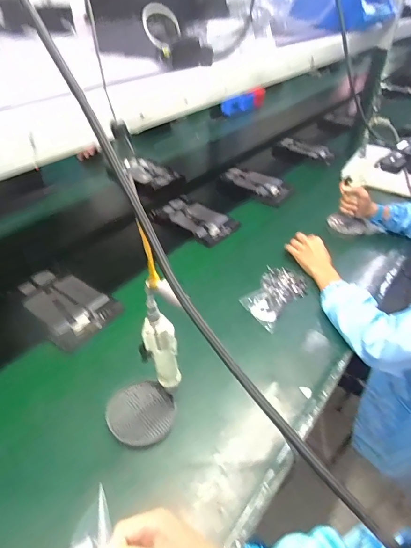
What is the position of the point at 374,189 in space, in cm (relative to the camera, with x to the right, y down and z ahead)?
(55.8, -28.1, 117.9)

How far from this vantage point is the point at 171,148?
1803 mm

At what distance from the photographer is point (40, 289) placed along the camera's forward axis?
0.824 m

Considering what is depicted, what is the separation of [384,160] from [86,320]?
0.717 metres

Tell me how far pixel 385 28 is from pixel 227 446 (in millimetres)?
1362

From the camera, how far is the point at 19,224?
112.4 cm

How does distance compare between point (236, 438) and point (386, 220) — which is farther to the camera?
point (386, 220)

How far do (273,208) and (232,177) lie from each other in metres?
0.201

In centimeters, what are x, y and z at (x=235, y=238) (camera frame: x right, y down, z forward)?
(8.6, -10.2, 104.1)

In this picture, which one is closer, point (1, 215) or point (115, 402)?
point (115, 402)

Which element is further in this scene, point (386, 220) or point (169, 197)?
point (169, 197)

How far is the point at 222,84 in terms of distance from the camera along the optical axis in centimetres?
66.4

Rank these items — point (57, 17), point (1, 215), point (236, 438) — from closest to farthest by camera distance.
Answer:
point (236, 438)
point (57, 17)
point (1, 215)

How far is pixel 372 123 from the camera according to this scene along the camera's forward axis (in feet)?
2.942

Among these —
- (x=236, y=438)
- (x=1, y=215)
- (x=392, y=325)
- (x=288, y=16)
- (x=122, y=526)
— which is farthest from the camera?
(x=1, y=215)

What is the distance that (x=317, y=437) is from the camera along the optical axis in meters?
1.313

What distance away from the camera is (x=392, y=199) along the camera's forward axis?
1.127 metres

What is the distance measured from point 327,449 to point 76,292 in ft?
3.479

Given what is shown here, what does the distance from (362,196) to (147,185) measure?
651 millimetres

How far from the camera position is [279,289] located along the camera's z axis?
821 millimetres

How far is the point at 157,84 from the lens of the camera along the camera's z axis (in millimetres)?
615

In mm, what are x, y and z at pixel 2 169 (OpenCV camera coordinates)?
(-227, -117, 404)

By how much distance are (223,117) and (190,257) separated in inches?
44.58
